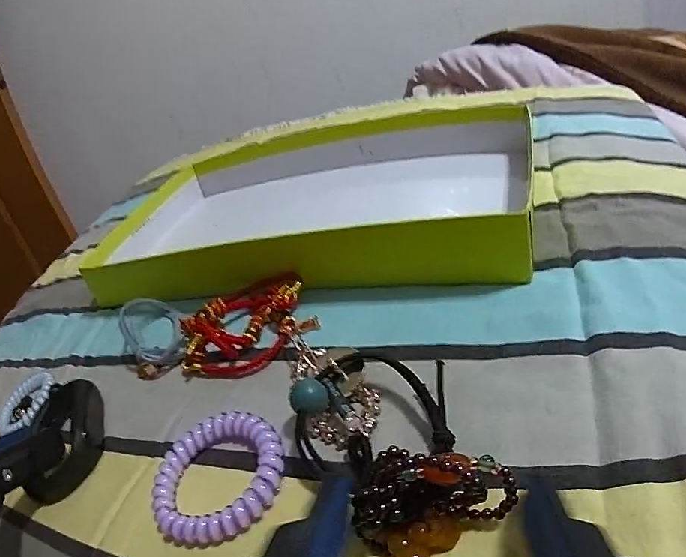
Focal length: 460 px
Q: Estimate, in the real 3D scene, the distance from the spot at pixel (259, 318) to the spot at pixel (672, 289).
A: around 7.0 inches
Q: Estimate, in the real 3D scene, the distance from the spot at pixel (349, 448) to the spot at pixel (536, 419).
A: around 2.4 inches
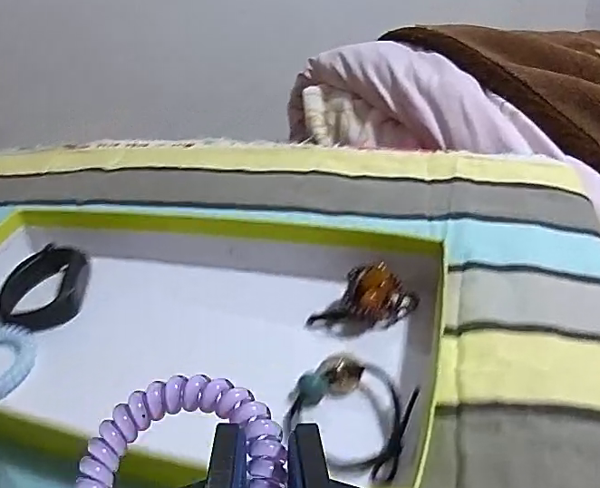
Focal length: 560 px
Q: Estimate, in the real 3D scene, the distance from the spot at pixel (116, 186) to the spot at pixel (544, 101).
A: around 17.9 inches
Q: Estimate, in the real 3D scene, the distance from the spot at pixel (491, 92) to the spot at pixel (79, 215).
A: around 18.2 inches
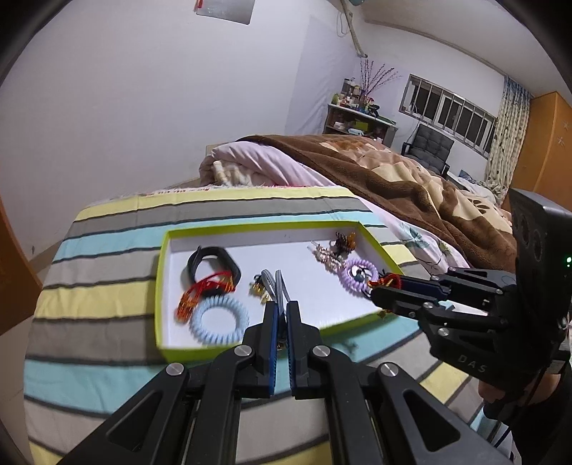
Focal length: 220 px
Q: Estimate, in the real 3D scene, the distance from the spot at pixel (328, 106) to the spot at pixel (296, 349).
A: around 101.1 inches
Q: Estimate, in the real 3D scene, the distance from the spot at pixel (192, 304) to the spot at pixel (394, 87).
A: around 112.3 inches
